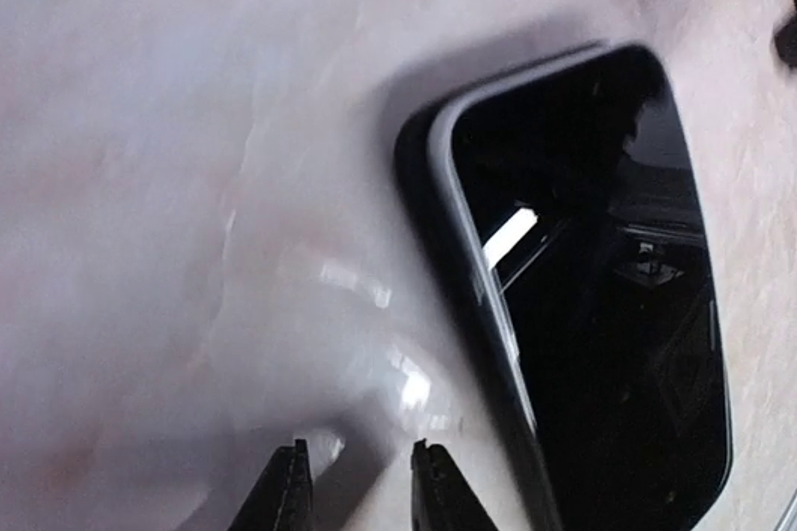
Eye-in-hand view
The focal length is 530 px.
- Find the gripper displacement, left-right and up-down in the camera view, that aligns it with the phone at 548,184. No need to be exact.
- 0.04 meters to the right, 0.04 meters up
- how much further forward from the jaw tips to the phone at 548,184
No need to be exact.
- 0.03 meters
